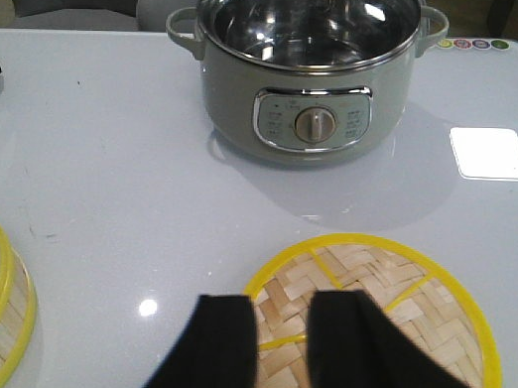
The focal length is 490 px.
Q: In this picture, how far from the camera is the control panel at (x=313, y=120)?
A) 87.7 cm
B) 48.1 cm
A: B
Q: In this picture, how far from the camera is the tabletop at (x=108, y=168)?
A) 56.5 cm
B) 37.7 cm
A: A
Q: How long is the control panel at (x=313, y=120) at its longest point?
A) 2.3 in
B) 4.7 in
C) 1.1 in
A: B
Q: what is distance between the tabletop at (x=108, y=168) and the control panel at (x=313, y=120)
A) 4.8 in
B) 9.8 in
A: B
